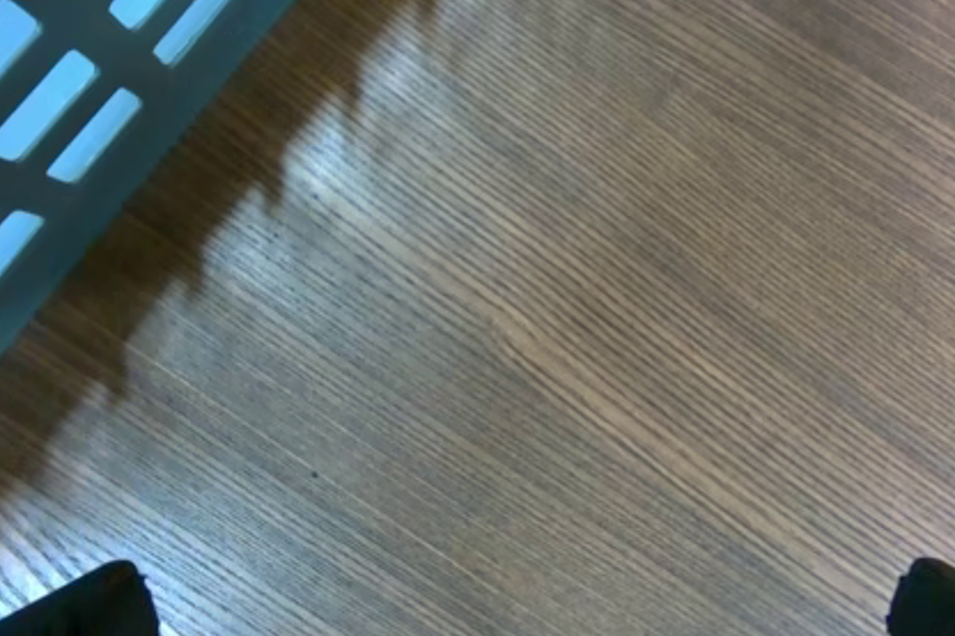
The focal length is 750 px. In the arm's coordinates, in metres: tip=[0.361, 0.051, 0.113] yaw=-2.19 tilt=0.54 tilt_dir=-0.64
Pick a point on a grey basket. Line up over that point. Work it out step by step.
Grey basket: at (17, 51)
Going straight down, the gripper lands at: (520, 491)
Error right in the picture ~ -0.095 m
Error up in the picture ~ 0.088 m
Picture right, in the arm's axes = (cos(yaw), sin(yaw)) = (cos(-2.19), sin(-2.19)) = (-0.580, -0.814)
Picture up, in the arm's axes = (-sin(yaw), cos(yaw)) = (0.814, -0.580)
Move = error right * picture right + error up * picture up = -0.095 * (-0.580, -0.814) + 0.088 * (0.814, -0.580) = (0.127, 0.026) m
New position = tip + move = (0.361, 0.051) + (0.127, 0.026) = (0.488, 0.077) m
Distance to move = sqrt(0.127**2 + 0.026**2) = 0.130 m
Lined up to begin with (within 0.02 m)? 0.130 >= 0.02, so no
